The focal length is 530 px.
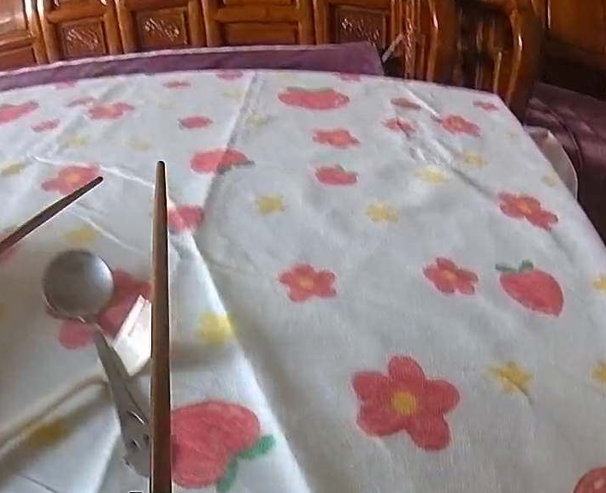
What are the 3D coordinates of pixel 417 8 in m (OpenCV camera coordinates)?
(0.224, -0.427, 0.860)

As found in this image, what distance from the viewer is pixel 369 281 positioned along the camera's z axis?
32.2 centimetres

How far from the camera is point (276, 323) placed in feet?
0.939

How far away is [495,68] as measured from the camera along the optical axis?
84.5cm

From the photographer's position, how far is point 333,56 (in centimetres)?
113.0

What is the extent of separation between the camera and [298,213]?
1.249 feet

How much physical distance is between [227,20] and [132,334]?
3.777 feet

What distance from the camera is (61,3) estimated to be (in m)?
1.218

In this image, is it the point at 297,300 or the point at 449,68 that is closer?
the point at 297,300

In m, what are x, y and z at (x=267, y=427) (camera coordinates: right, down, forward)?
(-0.015, 0.082, 0.229)

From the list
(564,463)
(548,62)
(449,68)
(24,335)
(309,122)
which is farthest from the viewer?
(548,62)

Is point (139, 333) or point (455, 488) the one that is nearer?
point (455, 488)

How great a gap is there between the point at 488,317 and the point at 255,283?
142mm

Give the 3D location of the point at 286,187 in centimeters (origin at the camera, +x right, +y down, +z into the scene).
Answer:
(-1.1, -4.6, 41.2)

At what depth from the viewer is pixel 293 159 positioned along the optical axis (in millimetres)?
455

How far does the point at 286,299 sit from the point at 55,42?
4.240 feet

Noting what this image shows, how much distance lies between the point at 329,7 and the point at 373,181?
94.1 cm

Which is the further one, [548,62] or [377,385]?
[548,62]

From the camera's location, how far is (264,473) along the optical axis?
0.209 meters

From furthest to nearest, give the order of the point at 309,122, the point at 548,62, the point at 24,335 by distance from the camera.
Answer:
the point at 548,62 → the point at 309,122 → the point at 24,335

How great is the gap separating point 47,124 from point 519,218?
0.493 metres

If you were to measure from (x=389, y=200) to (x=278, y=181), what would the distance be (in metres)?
0.088

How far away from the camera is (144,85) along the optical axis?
0.645m
